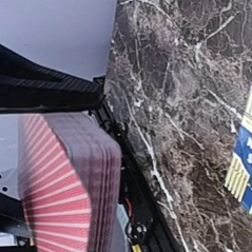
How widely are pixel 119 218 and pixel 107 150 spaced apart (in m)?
0.497

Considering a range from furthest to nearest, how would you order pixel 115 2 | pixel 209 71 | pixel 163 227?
pixel 115 2 > pixel 163 227 > pixel 209 71

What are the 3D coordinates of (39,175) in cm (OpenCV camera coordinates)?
(-3.2, 1.8, 13.0)

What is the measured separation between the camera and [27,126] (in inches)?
5.68

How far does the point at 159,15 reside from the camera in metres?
0.411

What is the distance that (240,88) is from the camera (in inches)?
11.50

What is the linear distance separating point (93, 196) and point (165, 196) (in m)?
0.354

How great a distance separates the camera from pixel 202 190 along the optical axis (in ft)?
1.171

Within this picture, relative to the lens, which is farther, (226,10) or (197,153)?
(197,153)

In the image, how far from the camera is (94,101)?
0.406ft

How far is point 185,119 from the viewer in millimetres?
381

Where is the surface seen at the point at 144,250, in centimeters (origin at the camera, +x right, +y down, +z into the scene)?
(3.0, 17.5, 49.3)

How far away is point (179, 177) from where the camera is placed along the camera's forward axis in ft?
1.316

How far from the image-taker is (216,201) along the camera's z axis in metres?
0.336

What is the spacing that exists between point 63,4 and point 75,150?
0.509 meters

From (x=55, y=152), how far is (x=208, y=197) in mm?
271

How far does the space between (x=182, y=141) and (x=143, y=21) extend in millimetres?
165

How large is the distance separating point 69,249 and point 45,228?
0.026 metres

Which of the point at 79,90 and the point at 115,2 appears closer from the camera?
the point at 79,90

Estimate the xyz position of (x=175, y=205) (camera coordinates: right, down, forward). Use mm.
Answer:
(59, 91, 412)

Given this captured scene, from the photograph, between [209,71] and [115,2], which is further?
[115,2]

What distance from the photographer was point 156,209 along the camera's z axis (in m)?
0.458

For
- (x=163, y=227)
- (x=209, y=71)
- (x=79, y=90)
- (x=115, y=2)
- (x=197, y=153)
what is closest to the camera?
(x=79, y=90)
